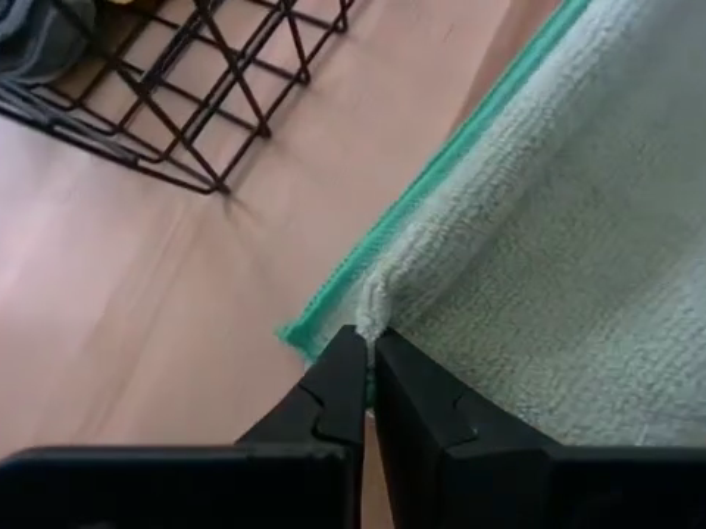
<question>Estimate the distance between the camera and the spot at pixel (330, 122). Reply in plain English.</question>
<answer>That's 16.7 cm.</answer>
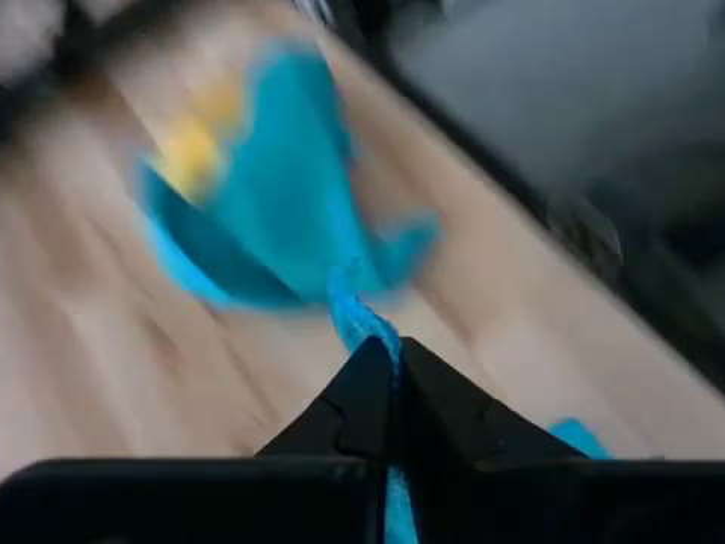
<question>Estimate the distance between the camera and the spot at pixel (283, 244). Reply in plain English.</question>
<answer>That's 32.2 cm.</answer>
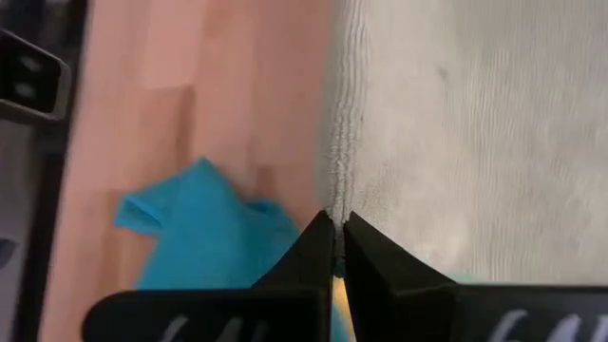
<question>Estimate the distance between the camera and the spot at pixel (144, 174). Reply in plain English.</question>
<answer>That's 20.2 cm.</answer>
